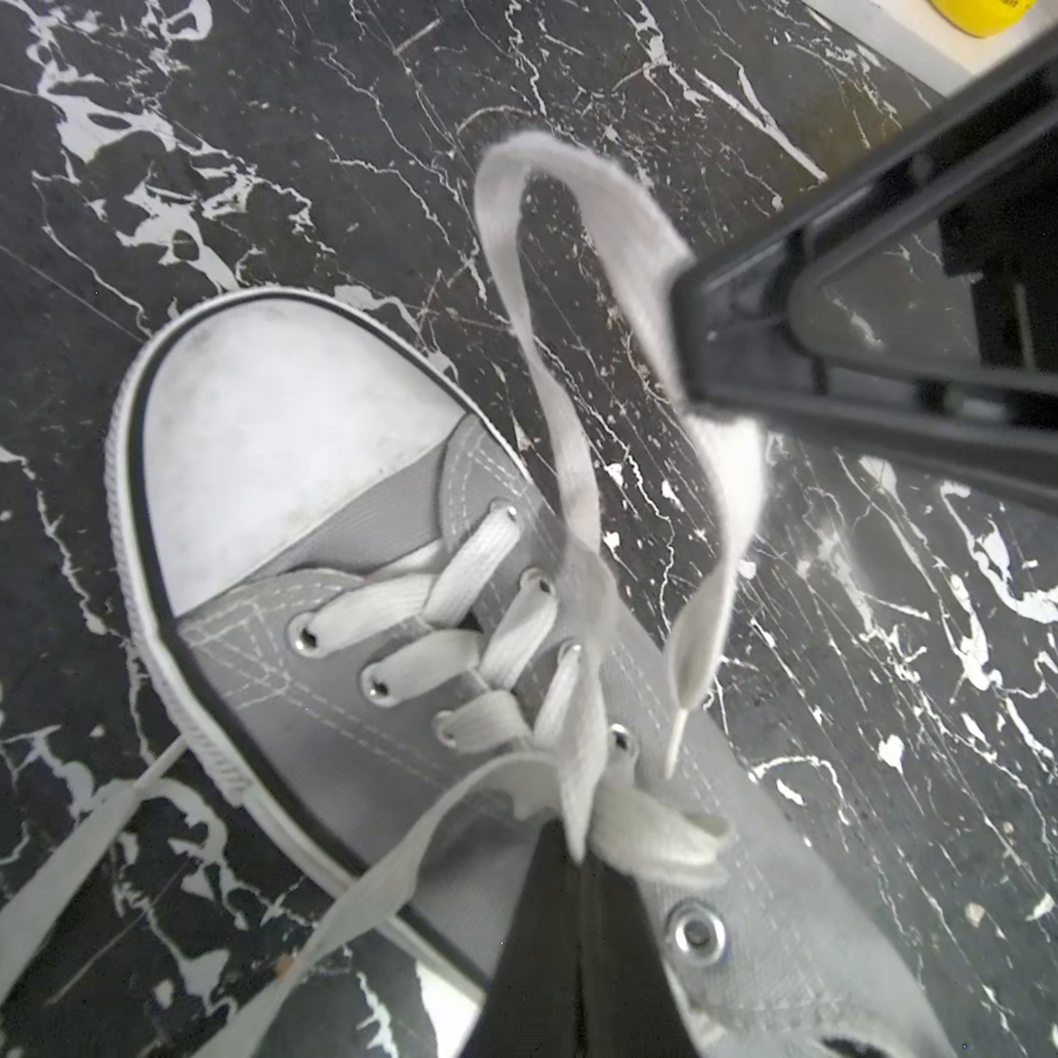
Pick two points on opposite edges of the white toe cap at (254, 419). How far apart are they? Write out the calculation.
Real size ≈ 4.5 cm
Edges: (191, 326), (324, 520)
Size in the image = √((324 - 191)² + (520 - 326)²) = 235 px
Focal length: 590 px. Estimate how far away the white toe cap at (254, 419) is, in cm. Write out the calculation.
Distance = focal length · real size / size in the image = 590 · 4.5 / 235 = 11.3 cm
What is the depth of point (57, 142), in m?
0.16
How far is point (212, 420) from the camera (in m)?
0.11
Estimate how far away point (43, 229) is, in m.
0.15
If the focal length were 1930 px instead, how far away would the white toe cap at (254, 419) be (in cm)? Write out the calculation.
Distance = focal length · real size / size in the image = 1930 · 4.5 / 235 = 37.0 cm
